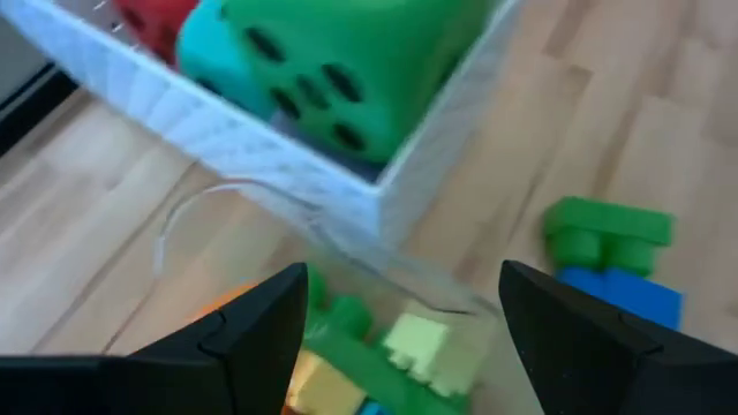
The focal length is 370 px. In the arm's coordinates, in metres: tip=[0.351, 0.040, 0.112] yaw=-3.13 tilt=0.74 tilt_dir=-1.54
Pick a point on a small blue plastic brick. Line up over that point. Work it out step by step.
Small blue plastic brick: pixel (649, 300)
Where the gripper would land: (396, 314)
Gap right in the image ≈ 0.139 m
Gap up in the image ≈ 0.006 m
Image right, in the arm's axes = (cos(yaw), sin(yaw)) = (cos(-3.13), sin(-3.13)) = (-1.000, -0.012)
Image up, in the arm's axes = (-sin(yaw), cos(yaw)) = (0.012, -1.000)
Move = gap right × image right + gap up × image up = 0.139 × (-1.000, -0.012) + 0.006 × (0.012, -1.000) = (-0.139, -0.008) m
Goal = tip + move = (0.351, 0.040) + (-0.139, -0.008) = (0.212, 0.032) m
Distance to move = √((-0.139)² + (-0.008)²) = 0.139 m
Lined up before the move (within 0.02 m)? 0.139 ≥ 0.02, so no
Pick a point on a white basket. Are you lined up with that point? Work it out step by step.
White basket: pixel (73, 28)
Where the gripper would land: (396, 314)
Gap right in the image ≈ -0.144 m
Gap up in the image ≈ 0.116 m
Image right, in the arm's axes = (cos(yaw), sin(yaw)) = (cos(-3.13), sin(-3.13)) = (-1.000, -0.012)
Image up, in the arm's axes = (-sin(yaw), cos(yaw)) = (0.012, -1.000)
Move = gap right × image right + gap up × image up = -0.144 × (-1.000, -0.012) + 0.116 × (0.012, -1.000) = (0.145, -0.114) m
Goal = tip + move = (0.351, 0.040) + (0.145, -0.114) = (0.496, -0.074) m
Distance to move = √(0.145² + (-0.114)²) = 0.184 m
Lined up (within 0.02 m)? 0.184 ≥ 0.02, so no
